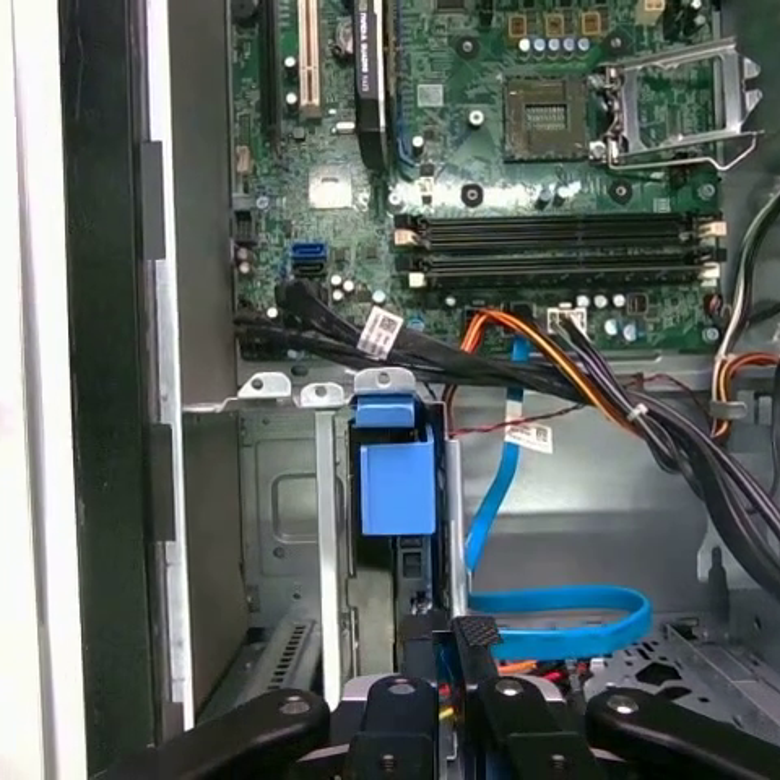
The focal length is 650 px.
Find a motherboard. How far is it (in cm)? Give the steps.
Position in the image: (426, 171)
Endpoints: (234, 177), (717, 177)
Span in pixels = 717 - 234 = 483 px
Actual span ≈ 24.4 cm
Distance = focal length × actual span / span in pixels = 650 × 24.4 / 483 = 32.8 cm
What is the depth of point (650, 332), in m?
0.325
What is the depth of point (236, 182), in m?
0.323
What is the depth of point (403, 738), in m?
0.097
